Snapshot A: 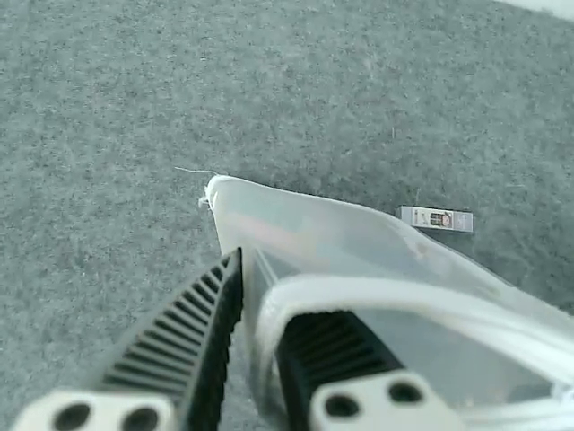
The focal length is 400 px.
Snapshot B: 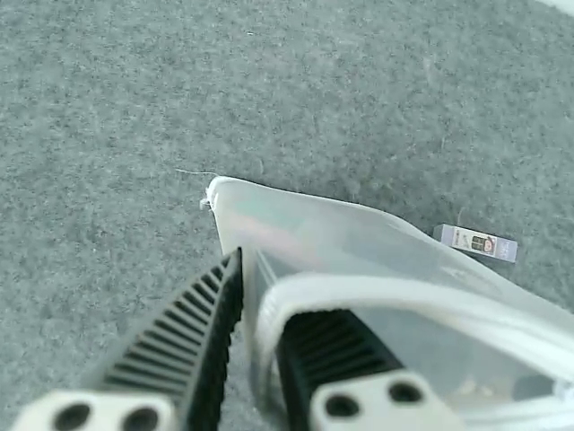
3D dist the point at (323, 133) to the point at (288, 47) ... 8.5 cm
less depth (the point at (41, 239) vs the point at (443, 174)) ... the point at (41, 239)
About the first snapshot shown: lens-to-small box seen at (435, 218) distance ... 35.7 cm
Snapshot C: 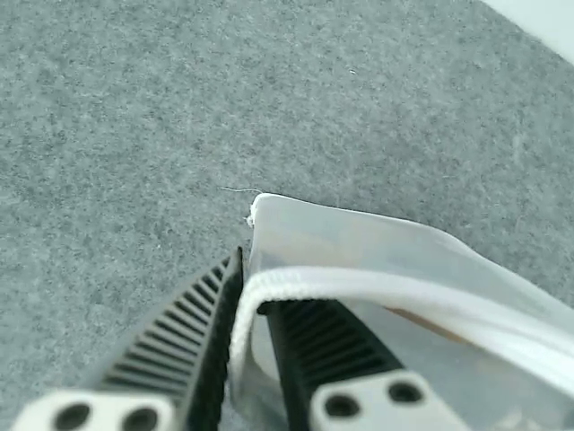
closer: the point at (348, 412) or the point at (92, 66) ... the point at (348, 412)
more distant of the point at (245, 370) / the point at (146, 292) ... the point at (146, 292)
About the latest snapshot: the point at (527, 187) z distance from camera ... 35.2 cm
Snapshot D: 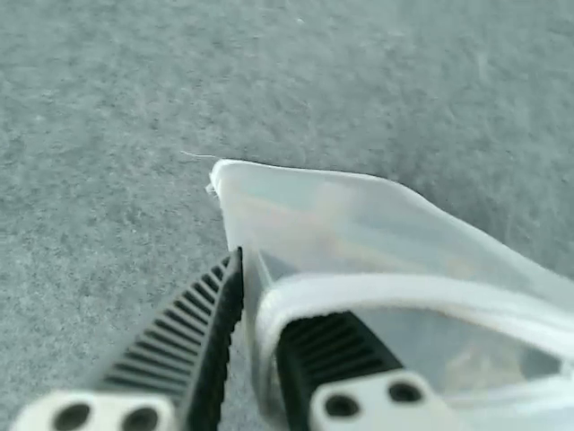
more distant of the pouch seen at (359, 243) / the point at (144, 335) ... the pouch seen at (359, 243)
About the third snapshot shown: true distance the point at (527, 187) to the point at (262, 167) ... 23.0 cm
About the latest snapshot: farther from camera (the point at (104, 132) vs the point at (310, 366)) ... the point at (104, 132)
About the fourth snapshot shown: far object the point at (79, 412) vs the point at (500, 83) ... the point at (500, 83)
